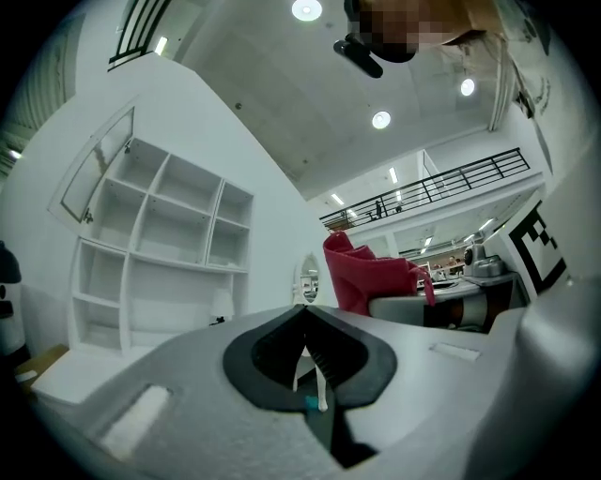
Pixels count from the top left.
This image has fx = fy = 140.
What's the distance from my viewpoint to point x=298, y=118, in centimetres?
341.5 centimetres
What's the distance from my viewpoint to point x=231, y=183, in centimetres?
92.0 centimetres
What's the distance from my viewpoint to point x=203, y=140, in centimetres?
99.5 centimetres
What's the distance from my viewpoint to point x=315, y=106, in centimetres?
311.6 centimetres
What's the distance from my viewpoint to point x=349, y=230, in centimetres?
441.1 centimetres
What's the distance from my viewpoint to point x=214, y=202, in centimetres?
80.5 centimetres
